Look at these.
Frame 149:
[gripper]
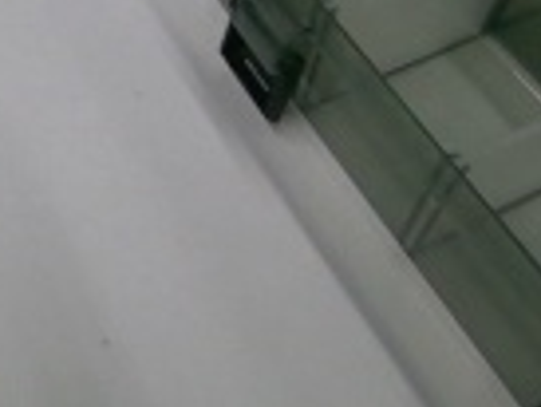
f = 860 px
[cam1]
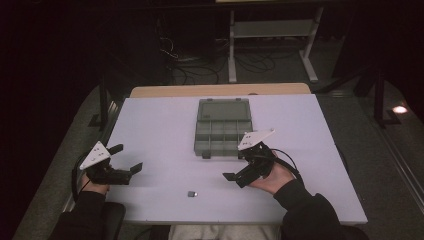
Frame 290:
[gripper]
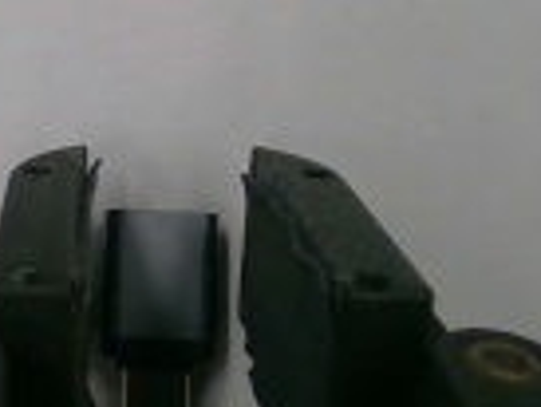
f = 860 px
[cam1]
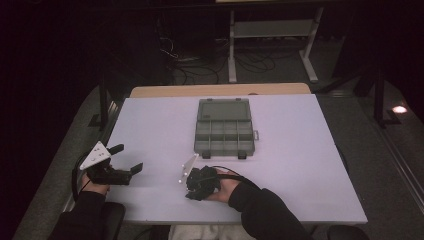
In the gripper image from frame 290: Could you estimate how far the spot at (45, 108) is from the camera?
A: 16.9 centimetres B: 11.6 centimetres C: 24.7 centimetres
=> B
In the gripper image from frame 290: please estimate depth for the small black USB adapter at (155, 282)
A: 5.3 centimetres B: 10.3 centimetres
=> B
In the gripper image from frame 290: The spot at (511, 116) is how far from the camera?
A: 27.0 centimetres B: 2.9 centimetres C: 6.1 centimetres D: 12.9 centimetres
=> D
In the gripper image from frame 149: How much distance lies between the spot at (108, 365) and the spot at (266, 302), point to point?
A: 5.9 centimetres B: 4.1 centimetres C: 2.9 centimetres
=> B
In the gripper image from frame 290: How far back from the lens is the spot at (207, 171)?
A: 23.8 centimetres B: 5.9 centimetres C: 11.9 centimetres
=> C
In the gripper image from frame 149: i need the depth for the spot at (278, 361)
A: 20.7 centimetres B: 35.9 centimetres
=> A
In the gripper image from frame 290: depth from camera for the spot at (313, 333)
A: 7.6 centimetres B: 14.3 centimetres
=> A
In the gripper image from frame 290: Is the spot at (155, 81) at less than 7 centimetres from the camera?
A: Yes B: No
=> B
